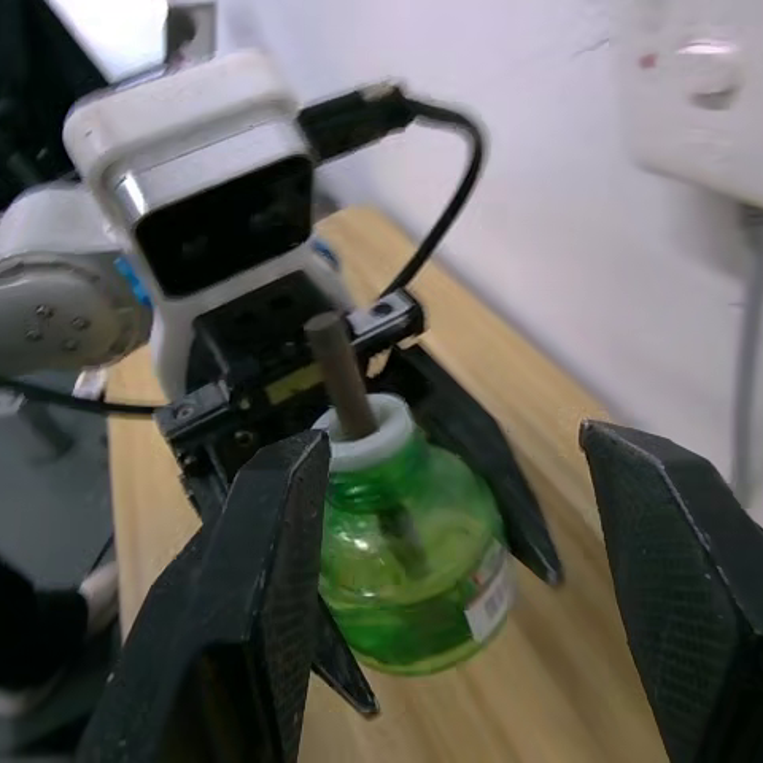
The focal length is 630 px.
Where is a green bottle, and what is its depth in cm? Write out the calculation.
Pixel: (417, 584)
Edge pixels: (373, 397), (438, 669)
Span in the image = √((438 - 373)² + (669 - 397)²) = 280 px
Real span ≈ 6.2 cm
Distance from the camera = focal length · real span / span in the image = 630 · 6.2 / 280 = 13.9 cm
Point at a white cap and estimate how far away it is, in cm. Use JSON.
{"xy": [350, 453], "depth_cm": 12.5}
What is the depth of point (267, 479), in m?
0.079
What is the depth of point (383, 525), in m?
0.129
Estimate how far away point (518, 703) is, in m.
0.277
